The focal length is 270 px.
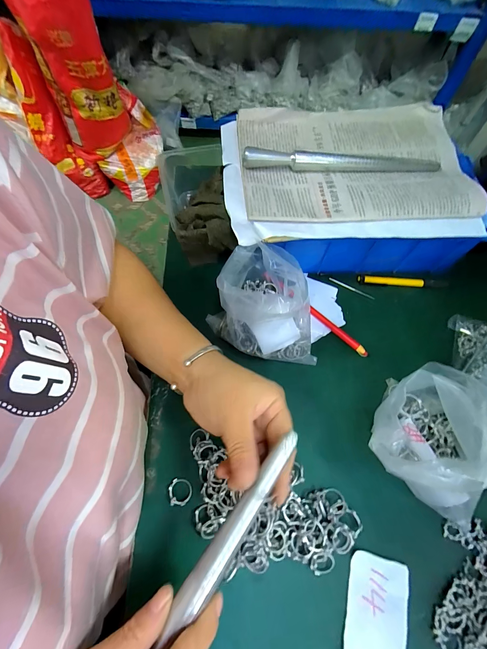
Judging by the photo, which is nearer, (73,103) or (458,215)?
(458,215)

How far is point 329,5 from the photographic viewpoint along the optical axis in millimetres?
1072

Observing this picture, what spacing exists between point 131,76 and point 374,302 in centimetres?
198.5

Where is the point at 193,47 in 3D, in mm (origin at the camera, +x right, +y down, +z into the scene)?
(-261, -1459, 1429)

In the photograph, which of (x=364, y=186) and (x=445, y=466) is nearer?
(x=445, y=466)

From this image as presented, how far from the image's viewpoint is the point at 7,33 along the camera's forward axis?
117.2 centimetres

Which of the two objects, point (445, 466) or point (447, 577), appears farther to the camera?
point (447, 577)

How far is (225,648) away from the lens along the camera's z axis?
8.86 inches

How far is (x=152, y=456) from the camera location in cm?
28.1

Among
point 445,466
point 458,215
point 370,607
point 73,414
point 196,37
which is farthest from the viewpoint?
point 196,37

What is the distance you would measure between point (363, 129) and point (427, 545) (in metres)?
0.471

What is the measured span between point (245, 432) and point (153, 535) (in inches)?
6.05

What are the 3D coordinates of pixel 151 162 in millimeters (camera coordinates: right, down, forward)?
(-479, -836, 1407)

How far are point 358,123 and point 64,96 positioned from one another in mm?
1429

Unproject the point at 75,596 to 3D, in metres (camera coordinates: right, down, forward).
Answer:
(-0.105, 0.170, 0.170)

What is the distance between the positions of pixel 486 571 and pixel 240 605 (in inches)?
8.86

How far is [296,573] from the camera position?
0.805ft

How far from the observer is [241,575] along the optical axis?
0.247 m

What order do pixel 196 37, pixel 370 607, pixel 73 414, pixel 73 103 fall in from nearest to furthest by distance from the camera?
pixel 73 414, pixel 370 607, pixel 73 103, pixel 196 37

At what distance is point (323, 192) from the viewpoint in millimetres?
312

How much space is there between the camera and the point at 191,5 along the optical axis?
1236 millimetres

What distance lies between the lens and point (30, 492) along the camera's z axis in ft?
0.484

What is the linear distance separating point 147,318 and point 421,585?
0.352 metres
